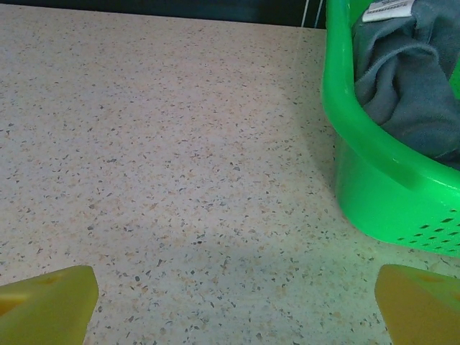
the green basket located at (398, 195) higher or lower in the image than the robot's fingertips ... higher
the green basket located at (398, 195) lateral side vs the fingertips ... right
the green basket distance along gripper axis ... 4.7 cm
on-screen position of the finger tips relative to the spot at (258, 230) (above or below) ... below
